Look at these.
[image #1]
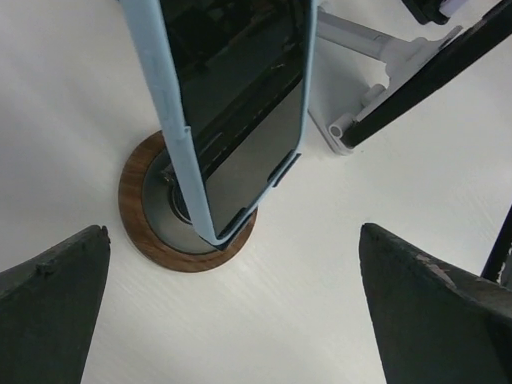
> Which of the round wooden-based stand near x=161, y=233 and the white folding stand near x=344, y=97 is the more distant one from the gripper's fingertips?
The white folding stand
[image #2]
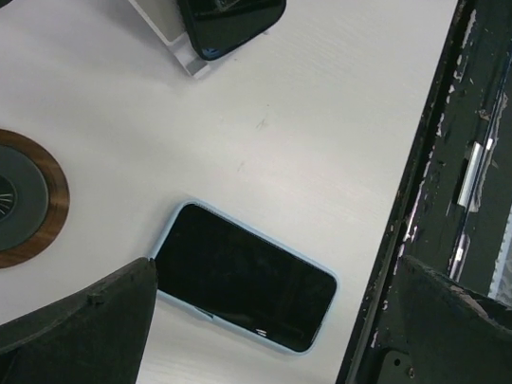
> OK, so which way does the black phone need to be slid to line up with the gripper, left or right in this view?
Right
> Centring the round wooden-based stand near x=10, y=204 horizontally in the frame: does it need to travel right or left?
Right
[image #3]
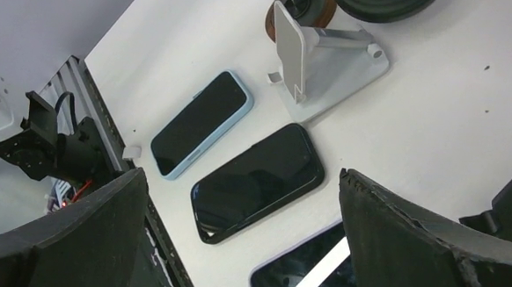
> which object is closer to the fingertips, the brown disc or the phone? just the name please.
The phone
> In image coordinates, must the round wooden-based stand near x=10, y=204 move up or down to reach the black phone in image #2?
Down
